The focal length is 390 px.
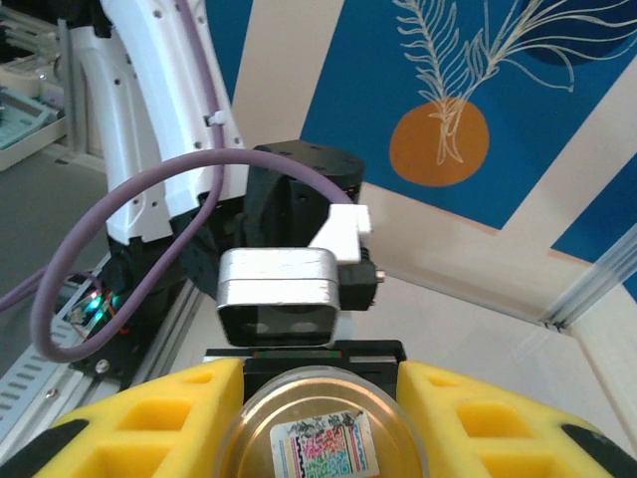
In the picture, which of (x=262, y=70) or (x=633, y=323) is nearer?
(x=262, y=70)

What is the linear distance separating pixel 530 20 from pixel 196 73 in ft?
1.614

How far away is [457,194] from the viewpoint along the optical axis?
0.703 metres

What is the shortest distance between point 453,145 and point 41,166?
2.257ft

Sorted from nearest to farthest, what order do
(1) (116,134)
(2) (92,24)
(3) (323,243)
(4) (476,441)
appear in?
(4) (476,441) < (3) (323,243) < (2) (92,24) < (1) (116,134)

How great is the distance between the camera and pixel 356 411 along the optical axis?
7.7 cm

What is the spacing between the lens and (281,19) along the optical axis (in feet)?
1.835

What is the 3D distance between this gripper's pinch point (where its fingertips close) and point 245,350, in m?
0.101

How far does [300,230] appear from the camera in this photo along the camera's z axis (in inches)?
8.53

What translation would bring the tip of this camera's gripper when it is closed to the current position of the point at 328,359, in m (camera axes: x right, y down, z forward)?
(0.004, 0.023, 0.088)

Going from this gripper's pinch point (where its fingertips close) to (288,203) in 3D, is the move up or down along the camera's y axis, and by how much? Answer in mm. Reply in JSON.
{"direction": "up", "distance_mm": 53}

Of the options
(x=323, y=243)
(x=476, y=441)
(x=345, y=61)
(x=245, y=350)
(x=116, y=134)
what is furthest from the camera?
(x=345, y=61)

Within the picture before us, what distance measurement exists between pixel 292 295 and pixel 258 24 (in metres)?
0.553

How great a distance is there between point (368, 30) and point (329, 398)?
0.587 meters

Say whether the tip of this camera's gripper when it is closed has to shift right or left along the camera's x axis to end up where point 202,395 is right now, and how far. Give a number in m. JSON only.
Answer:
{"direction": "left", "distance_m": 0.023}

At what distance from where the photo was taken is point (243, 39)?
0.579 m

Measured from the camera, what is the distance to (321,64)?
1.939 ft

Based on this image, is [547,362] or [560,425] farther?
[547,362]

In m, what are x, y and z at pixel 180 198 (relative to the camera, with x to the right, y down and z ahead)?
(-0.095, -0.028, 0.272)

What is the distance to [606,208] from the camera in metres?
0.689

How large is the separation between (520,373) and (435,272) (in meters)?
0.246

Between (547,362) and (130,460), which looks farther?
(547,362)

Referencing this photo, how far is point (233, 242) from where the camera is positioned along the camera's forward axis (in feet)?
0.886

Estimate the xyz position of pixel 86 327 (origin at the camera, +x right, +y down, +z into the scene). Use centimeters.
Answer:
(-27.3, 10.4, 46.0)

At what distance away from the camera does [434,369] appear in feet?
0.277

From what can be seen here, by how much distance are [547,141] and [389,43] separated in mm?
304

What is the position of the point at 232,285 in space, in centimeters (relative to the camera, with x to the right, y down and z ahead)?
(-2.8, 1.5, 13.0)
